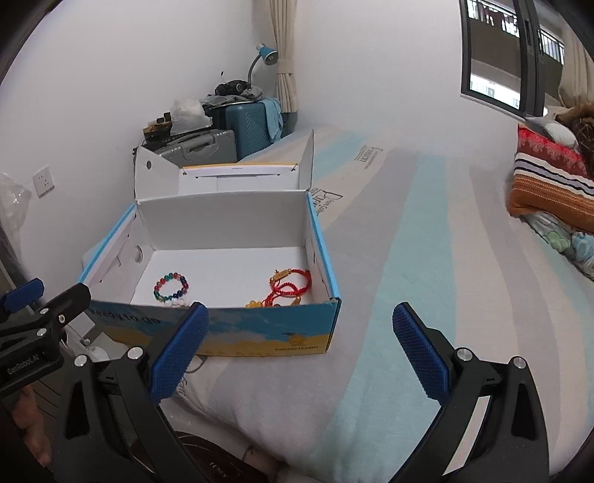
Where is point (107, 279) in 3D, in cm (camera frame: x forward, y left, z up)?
(25.2, 30.1, -5.7)

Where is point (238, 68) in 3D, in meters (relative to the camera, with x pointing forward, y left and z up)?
(1.052, 0.390, 1.046)

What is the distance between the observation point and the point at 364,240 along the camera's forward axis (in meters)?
0.477

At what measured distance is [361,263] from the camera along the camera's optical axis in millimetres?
415

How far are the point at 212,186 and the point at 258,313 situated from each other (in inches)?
18.78

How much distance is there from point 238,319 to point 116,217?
96.2 cm

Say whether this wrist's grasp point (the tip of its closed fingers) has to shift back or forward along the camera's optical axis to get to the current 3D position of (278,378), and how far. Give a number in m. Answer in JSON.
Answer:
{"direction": "forward", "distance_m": 0.114}

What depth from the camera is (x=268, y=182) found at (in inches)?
23.31

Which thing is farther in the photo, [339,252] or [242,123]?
[242,123]

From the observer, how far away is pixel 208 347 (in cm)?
24.3

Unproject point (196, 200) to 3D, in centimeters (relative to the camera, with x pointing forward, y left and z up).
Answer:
(36.4, 18.5, 7.3)

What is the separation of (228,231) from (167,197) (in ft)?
0.434

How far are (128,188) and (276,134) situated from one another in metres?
0.852

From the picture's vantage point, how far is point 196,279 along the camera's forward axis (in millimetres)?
364

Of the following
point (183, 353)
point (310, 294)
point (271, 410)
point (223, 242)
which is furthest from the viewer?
point (223, 242)

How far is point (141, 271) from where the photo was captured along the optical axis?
0.357 metres

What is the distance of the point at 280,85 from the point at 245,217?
3.574ft

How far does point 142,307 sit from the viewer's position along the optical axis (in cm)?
18.5

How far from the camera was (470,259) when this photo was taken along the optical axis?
430 millimetres

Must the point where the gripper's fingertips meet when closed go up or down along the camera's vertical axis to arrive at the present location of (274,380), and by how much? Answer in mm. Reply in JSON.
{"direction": "down", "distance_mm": 132}

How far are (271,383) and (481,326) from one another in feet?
1.118

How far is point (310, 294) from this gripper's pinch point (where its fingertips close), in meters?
0.226

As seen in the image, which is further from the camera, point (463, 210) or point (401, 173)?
point (401, 173)

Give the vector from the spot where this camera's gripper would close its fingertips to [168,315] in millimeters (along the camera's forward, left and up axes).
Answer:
(65, 136, -38)

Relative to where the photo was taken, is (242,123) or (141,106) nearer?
(141,106)

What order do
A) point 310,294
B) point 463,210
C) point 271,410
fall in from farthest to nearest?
point 463,210, point 310,294, point 271,410

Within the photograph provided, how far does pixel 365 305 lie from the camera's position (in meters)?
0.334
